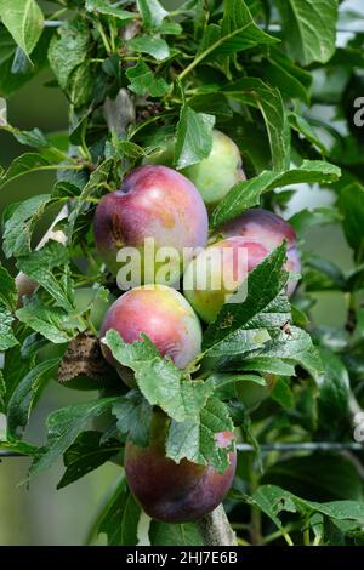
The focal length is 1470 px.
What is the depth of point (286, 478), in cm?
94.0
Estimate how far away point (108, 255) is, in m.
0.657
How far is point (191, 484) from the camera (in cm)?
63.0
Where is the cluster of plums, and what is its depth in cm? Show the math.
Position in the image: (177, 313)
Edges: (166, 520), (214, 131)
Size in pixels = √((214 − 166)² + (520 − 131)²) = 392 px
Real size ≈ 17.3 cm
Distance from the camera = focal length × real size ÷ size in pixels = 1470 × 17.3 ÷ 392 = 64.9 cm
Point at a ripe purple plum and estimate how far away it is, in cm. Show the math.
Position in the image: (149, 221)
Edges: (106, 263), (192, 183)
Size in pixels = √((192 − 106)² + (263 − 183)²) = 117 px
Real size ≈ 5.2 cm
Distance from the camera = focal length × real size ÷ size in pixels = 1470 × 5.2 ÷ 117 = 65.3 cm
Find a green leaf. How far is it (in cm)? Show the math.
Position in the image: (268, 183)
Edges: (212, 214), (331, 164)
Size in pixels = √((331 − 212)² + (214 − 164)²) = 129 px
Real size ≈ 5.9 cm
Distance from the camera = focal length × real size ÷ size in pixels = 1470 × 5.9 ÷ 129 = 67.2 cm
